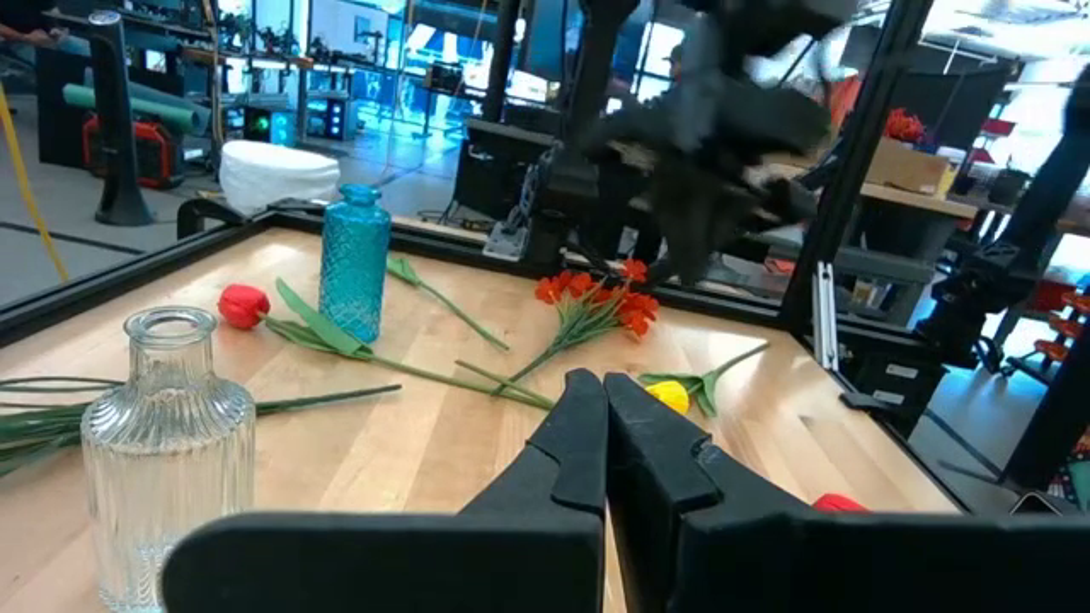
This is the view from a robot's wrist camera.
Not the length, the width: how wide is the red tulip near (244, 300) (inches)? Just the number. 1.4
